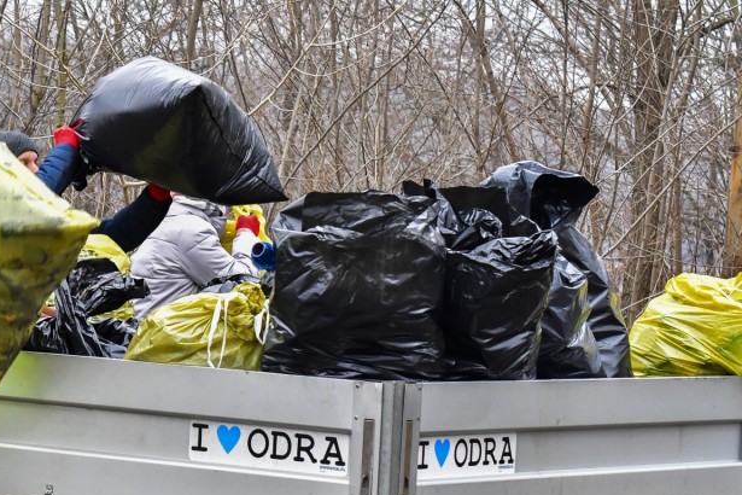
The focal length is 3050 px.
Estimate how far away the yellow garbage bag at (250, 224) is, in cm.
1429.0
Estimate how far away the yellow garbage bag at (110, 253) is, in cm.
1224.1
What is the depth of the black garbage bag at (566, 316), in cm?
949.9
